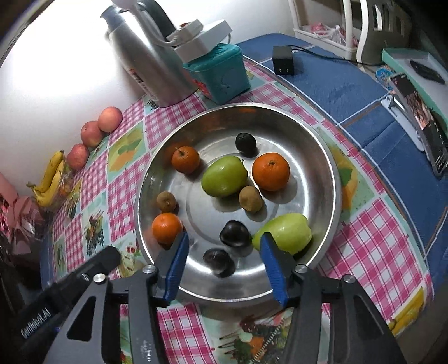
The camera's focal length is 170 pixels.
Someone told to hand over the left one of the black charger and the brown kiwi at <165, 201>, as seen in this photo, gives the black charger. Was that wrong?
=> yes
If I put my fingers on the right side of the brown kiwi, from the camera's view, are they between the brown kiwi and the black charger?
=> yes
If a waterline drawn on the image rose steadily from its bottom edge, which of the green fruit at <226, 176> or the black charger would it reach first?
=> the green fruit
